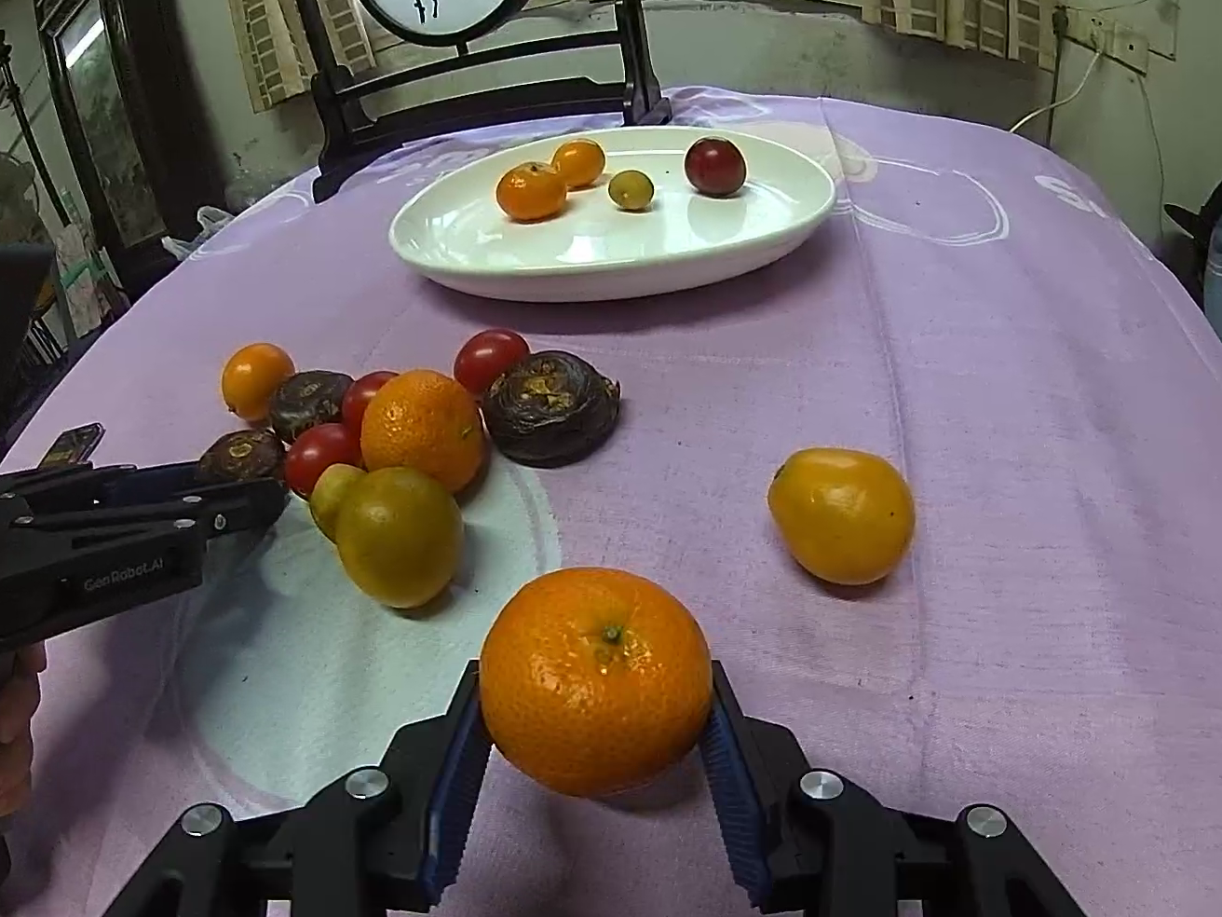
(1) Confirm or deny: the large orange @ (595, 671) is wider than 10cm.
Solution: nope
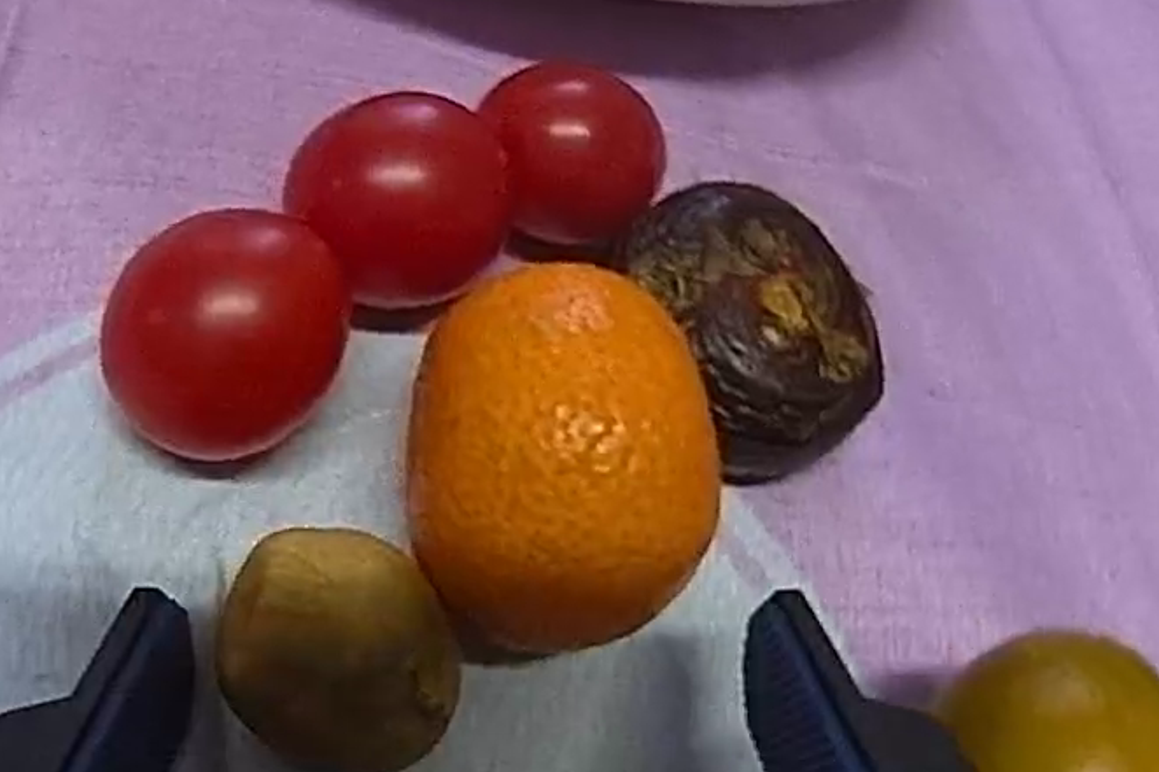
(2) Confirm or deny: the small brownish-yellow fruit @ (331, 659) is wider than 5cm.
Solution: nope
